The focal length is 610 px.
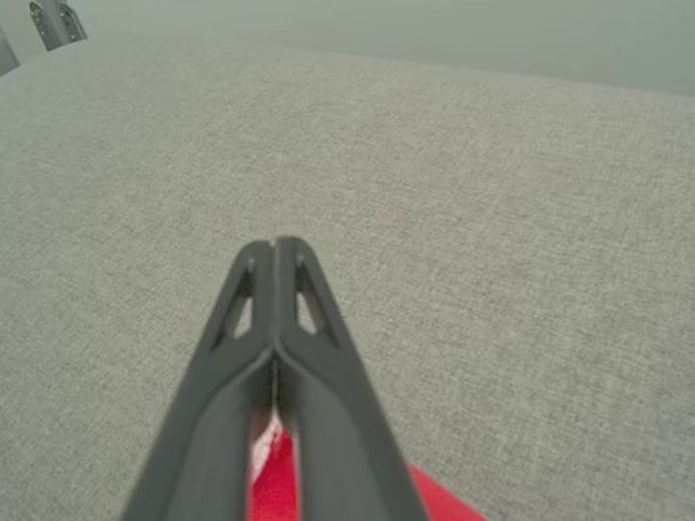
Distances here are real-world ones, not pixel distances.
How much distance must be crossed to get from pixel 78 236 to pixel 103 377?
91 mm

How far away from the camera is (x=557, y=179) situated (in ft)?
0.925

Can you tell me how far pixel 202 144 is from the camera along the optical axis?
1.103 feet

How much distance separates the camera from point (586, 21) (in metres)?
0.581

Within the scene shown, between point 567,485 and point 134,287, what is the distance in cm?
18.1

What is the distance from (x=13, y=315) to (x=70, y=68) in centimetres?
25.9

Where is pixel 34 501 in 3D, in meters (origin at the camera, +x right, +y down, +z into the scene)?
(-0.109, 0.085, 0.206)

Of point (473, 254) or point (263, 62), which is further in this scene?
point (263, 62)

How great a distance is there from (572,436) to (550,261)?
0.071 m

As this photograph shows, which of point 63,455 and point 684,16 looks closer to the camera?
point 63,455

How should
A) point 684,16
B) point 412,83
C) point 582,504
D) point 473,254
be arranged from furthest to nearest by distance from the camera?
point 684,16 → point 412,83 → point 473,254 → point 582,504

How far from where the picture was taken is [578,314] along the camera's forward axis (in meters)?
0.234

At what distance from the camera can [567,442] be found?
20.4cm

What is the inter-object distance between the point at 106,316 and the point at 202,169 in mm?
101

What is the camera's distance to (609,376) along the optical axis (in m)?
0.217

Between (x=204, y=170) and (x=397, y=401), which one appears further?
(x=204, y=170)

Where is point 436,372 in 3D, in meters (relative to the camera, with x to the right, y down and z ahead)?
(0.030, 0.038, 0.221)

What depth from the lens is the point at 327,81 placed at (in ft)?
1.210

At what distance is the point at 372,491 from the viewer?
6.8 cm

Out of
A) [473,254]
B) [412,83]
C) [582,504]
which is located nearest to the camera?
[582,504]

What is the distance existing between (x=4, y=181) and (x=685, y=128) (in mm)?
362

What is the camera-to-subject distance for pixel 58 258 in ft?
0.932

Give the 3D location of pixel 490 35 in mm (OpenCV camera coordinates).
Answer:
(145, -229, 628)
